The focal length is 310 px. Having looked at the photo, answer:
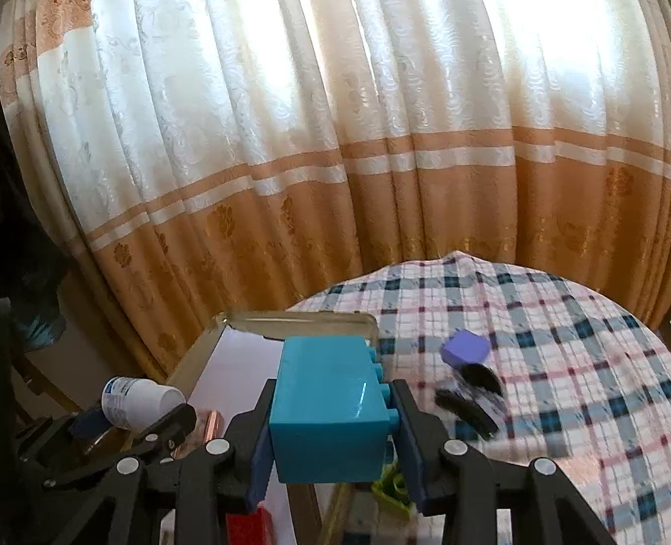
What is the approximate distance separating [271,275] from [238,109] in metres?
0.438

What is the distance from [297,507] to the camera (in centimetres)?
16.6

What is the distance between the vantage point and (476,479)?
0.057 m

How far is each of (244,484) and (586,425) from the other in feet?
0.947

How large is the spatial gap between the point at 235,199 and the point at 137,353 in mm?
788

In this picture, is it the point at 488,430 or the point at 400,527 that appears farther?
the point at 488,430

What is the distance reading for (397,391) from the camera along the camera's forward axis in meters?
0.102

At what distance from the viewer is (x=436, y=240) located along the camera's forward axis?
58.6 cm

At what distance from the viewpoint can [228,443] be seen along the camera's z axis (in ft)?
0.238

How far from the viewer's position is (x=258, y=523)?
15.6 centimetres

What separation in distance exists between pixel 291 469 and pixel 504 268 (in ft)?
1.365

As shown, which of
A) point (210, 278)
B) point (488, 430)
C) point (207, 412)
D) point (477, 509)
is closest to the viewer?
point (477, 509)

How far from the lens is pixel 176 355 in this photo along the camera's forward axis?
0.980 meters

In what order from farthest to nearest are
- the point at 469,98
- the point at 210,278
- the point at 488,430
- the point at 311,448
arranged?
the point at 210,278, the point at 469,98, the point at 488,430, the point at 311,448

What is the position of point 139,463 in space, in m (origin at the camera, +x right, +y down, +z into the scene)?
(-0.053, 0.050, 0.059)

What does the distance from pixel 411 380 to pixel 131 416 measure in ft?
0.818

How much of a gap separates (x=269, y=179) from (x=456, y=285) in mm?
400

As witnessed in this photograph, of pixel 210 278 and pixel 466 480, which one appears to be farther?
pixel 210 278

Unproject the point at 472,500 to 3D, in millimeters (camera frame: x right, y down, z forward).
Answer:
(31, 50, 50)

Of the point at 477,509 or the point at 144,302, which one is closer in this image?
the point at 477,509

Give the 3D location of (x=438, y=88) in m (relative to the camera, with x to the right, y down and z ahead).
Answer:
(0.175, -0.324, 0.449)

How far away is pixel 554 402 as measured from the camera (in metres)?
0.218

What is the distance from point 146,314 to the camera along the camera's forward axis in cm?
89.1
